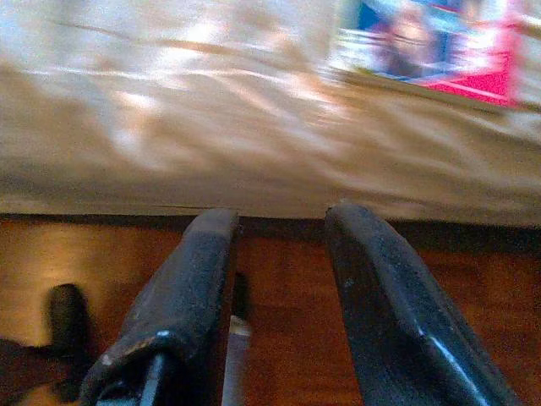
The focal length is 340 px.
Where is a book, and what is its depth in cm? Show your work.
Location: (444, 46)
Edges: (330, 54), (516, 54)
Apparent size = 516 − 330 = 186 px
Real size ≈ 14.6 cm
Depth = focal length × real size / apparent size = 340 × 14.6 / 186 = 26.7 cm
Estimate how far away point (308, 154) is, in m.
0.28
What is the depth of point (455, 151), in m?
0.28
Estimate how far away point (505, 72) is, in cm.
26.2
